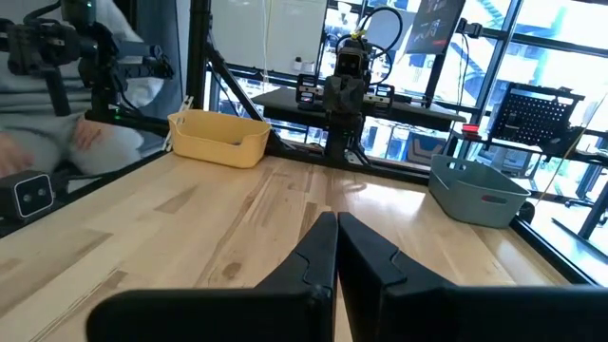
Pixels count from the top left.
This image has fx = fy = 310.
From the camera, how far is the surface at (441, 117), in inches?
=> 42.5 inches, roughly.
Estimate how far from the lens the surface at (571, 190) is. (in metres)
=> Maybe 3.415 metres.
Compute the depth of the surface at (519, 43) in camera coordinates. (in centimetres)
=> Depth: 325.6 centimetres.
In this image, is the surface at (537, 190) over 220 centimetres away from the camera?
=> Yep
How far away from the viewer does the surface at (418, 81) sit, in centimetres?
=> Close to 339.4 centimetres.
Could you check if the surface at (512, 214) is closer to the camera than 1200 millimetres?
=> Yep
